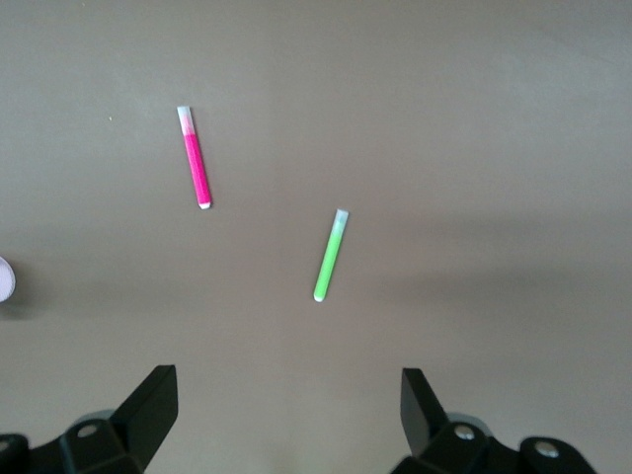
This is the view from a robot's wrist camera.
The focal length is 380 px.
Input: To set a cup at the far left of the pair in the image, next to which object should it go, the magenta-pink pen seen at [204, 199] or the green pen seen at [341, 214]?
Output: The magenta-pink pen.
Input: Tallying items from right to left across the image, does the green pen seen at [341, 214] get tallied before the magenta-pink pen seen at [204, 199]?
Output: Yes.
